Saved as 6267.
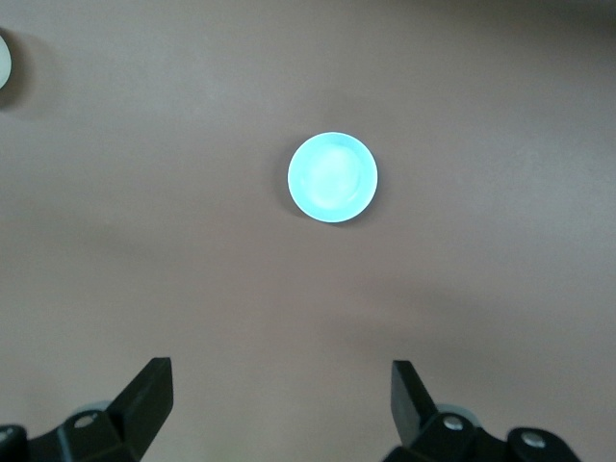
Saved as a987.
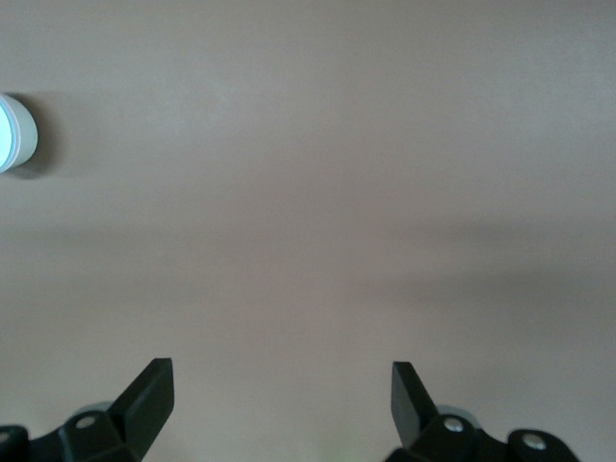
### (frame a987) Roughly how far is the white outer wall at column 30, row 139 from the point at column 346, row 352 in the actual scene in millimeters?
553

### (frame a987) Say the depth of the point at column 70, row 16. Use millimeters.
495

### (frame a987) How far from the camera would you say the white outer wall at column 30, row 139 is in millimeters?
518

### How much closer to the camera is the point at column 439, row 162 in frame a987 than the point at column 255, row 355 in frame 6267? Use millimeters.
90

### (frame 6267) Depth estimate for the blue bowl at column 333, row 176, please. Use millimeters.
537

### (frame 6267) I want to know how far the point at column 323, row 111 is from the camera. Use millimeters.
527

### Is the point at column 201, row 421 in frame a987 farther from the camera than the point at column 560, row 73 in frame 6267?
yes

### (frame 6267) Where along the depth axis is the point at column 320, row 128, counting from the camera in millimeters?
531

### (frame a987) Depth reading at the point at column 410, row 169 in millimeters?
503

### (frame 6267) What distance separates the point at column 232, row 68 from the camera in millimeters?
522

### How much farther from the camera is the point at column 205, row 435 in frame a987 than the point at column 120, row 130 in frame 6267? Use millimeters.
91

